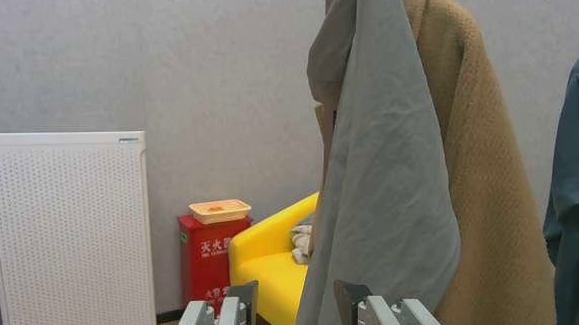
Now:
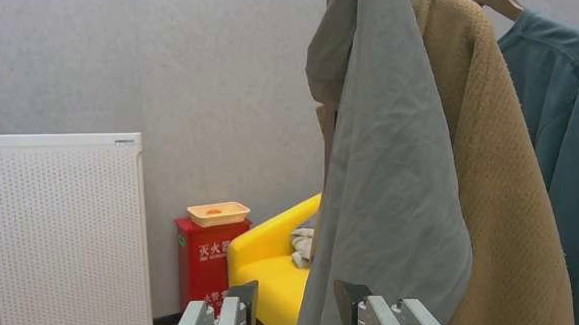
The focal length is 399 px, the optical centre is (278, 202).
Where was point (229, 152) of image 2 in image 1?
[231, 151]
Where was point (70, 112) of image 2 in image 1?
[74, 111]
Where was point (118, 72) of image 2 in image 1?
[122, 71]
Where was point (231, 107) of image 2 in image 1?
[233, 106]
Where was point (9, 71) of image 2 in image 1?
[15, 71]
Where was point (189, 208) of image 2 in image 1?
[191, 205]
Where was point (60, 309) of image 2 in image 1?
[65, 303]
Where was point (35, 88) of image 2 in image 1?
[41, 87]
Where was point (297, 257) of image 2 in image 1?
[297, 254]
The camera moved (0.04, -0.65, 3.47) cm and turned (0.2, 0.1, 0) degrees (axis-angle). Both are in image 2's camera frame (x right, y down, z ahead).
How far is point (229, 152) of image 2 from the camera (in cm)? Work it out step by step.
In image 1: (231, 151)
Lens distortion: small
Without the rotation = (231, 151) rotated by (-0.2, -0.1, 0) degrees = (230, 152)
Disparity in x = 230 - 229 = 1 px, too small to triangulate
Depth by eye: about 217.0 cm
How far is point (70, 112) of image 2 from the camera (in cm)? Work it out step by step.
In image 1: (74, 111)
Lens distortion: small
Without the rotation = (74, 111) rotated by (-0.2, -0.1, 0) degrees = (73, 112)
Disparity in x = 73 - 70 = 3 px, too small to triangulate
Depth by eye: about 176.5 cm
